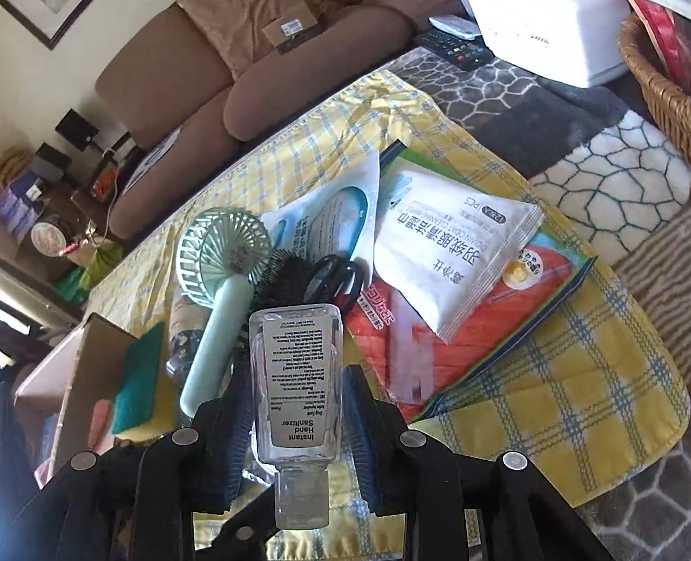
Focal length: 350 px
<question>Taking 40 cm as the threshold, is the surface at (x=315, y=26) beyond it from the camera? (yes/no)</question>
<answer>yes</answer>
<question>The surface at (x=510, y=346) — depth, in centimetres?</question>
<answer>Looks like 16.2 cm.</answer>
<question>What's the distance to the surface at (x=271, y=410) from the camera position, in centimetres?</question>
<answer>10.5 cm.</answer>
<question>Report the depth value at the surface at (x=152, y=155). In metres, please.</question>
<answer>Depth: 1.194 m.</answer>
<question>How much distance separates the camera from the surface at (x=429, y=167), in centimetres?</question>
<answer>It's about 27.3 cm away.</answer>
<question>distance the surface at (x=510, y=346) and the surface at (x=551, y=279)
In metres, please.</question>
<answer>I'd say 0.044 m.</answer>
